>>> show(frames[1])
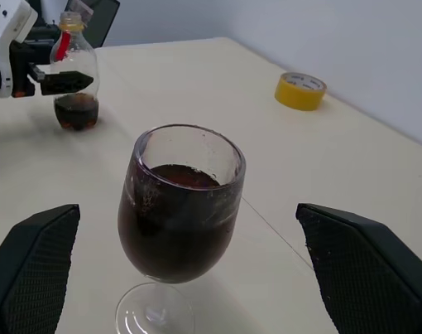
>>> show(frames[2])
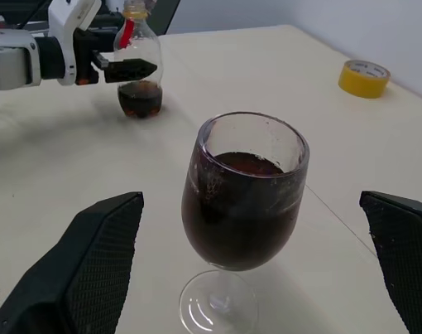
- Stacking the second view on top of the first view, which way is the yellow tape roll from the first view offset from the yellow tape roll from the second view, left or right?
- Left.
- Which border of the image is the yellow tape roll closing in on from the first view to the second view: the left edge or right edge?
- Right edge.
